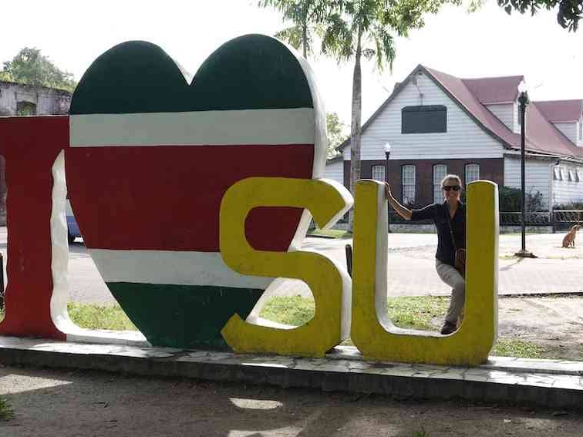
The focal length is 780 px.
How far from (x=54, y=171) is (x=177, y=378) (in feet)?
7.91

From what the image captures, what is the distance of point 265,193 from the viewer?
6557 millimetres

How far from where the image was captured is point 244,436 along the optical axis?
4954mm

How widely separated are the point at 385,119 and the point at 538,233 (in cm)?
972

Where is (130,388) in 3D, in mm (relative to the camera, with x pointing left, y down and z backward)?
(1274, 1351, -6195)

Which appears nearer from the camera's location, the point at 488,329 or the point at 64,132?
the point at 488,329

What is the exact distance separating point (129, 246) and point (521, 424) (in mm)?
3723

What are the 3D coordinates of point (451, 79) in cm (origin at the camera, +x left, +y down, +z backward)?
(-781, -677, -3830)

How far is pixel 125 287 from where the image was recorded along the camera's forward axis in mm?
7138

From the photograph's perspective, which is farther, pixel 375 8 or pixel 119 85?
pixel 375 8

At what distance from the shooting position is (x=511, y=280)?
1417 centimetres

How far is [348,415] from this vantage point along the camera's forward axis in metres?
5.44

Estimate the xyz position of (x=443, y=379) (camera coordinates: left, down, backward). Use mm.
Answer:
(-1113, 1178, -5734)

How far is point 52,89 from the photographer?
1641 inches

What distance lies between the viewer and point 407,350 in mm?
6275

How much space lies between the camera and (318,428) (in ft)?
16.9

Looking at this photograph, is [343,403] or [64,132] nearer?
[343,403]

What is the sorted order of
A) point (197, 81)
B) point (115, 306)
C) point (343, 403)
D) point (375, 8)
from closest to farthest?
point (343, 403) < point (197, 81) < point (115, 306) < point (375, 8)

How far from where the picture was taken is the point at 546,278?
14.4m

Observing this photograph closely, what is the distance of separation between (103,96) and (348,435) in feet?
12.9

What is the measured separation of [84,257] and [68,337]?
1179 centimetres

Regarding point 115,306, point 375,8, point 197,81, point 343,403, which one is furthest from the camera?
point 375,8

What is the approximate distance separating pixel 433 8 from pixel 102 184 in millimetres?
9628
